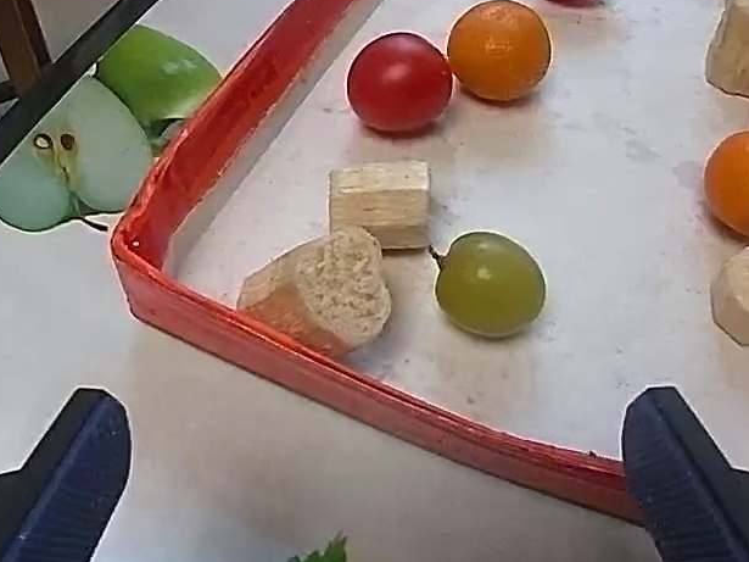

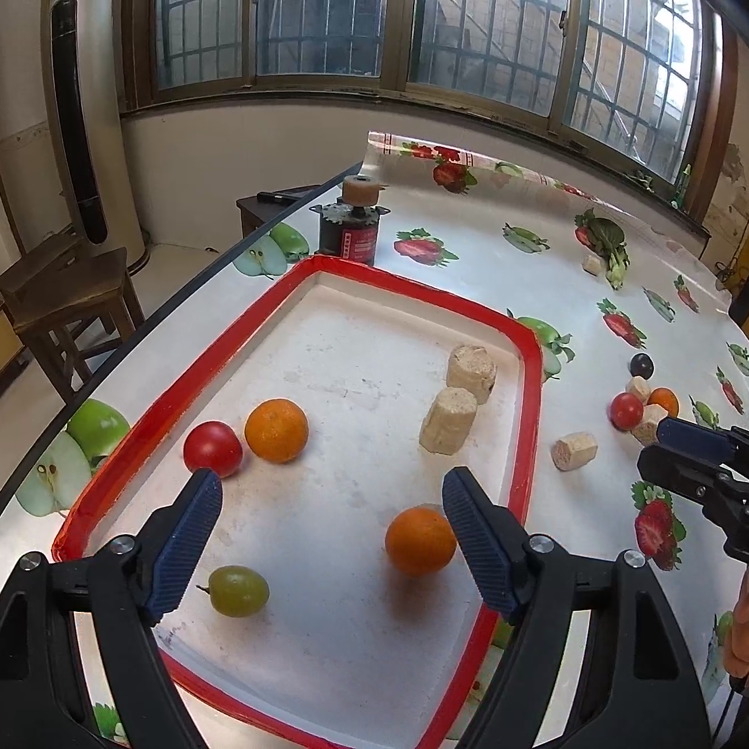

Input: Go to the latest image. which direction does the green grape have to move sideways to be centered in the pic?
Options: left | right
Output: right
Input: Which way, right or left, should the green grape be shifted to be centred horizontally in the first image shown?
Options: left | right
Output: left
